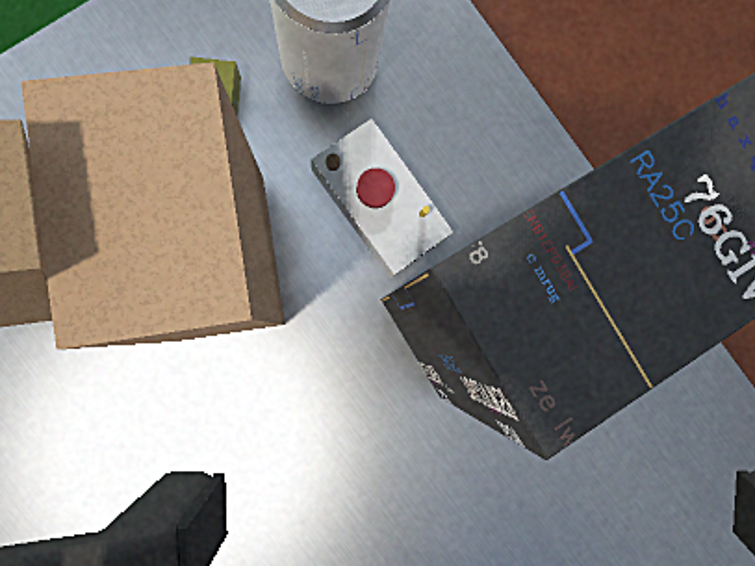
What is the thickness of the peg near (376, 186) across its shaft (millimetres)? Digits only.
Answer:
24
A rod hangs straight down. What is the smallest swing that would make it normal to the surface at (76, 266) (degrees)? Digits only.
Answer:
0
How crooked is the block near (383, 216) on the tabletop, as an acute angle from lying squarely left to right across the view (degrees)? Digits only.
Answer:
54
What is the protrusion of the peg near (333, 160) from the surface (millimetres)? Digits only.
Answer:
10
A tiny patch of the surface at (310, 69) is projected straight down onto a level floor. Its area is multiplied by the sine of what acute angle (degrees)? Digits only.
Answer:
0
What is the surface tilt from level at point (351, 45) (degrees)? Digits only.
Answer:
90
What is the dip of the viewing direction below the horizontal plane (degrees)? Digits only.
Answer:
84
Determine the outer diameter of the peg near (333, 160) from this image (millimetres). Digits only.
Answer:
9
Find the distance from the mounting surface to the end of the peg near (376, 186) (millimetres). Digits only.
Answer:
11
